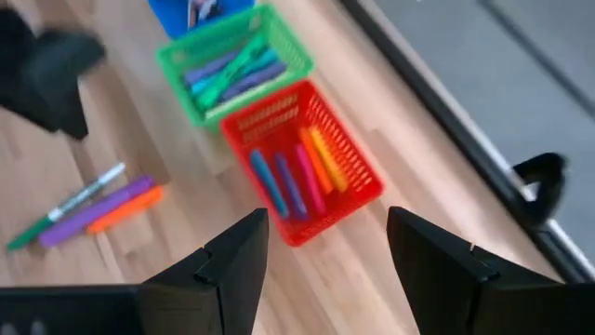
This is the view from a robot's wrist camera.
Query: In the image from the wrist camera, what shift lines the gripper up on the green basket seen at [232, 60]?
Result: You'd go 9.7 cm left and 4.8 cm up.
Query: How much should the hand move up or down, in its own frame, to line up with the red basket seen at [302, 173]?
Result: Move 7.6 cm down.
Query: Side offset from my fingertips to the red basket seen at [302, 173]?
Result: Approximately 1.1 cm left.
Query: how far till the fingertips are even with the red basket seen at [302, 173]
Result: 23.4 cm or so.
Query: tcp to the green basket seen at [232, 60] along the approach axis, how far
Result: Approx. 29.4 cm.
